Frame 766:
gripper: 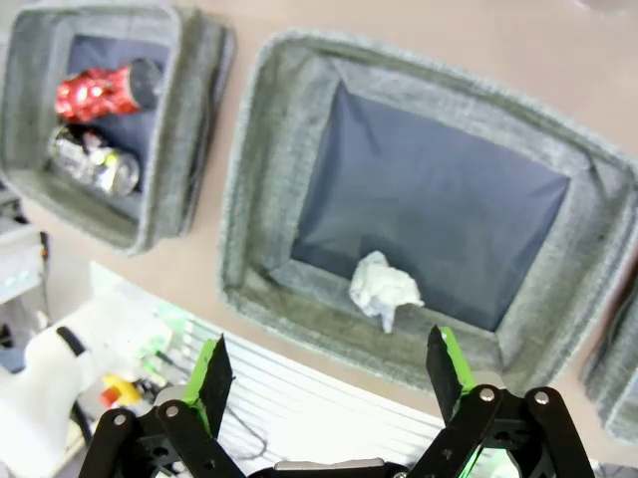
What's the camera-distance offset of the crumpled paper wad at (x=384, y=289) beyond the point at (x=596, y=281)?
80 mm
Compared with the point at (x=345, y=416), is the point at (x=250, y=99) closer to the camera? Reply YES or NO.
YES
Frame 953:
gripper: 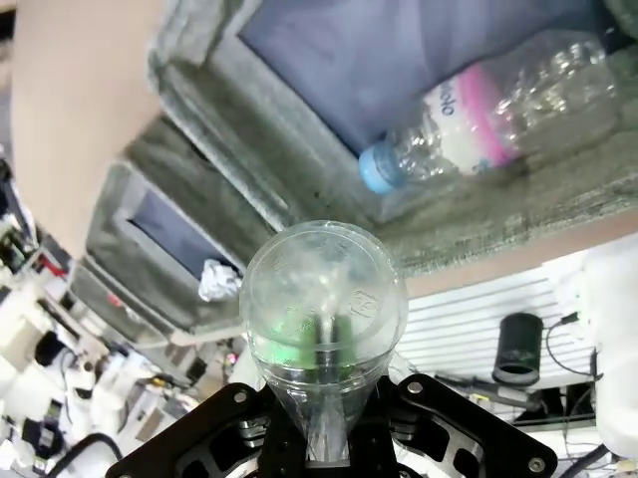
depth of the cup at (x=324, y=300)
94 mm
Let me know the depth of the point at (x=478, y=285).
520 mm
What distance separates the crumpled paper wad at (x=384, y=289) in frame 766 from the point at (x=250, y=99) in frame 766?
177 mm
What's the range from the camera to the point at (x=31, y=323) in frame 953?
4684 mm
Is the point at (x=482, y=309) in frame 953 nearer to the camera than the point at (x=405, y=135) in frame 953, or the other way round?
The point at (x=405, y=135) in frame 953
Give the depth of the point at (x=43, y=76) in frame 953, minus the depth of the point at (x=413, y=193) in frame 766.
57 mm
